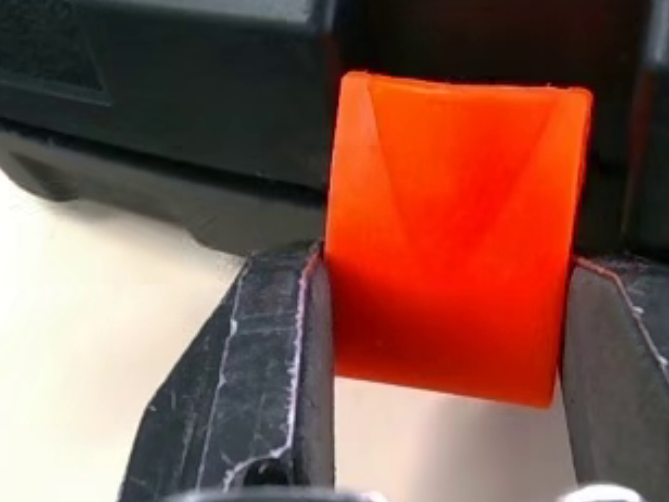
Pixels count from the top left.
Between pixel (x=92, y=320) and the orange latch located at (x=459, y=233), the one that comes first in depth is the orange latch located at (x=459, y=233).
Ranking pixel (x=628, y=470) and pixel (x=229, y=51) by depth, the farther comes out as pixel (x=229, y=51).
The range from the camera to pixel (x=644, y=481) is 7.3 cm.
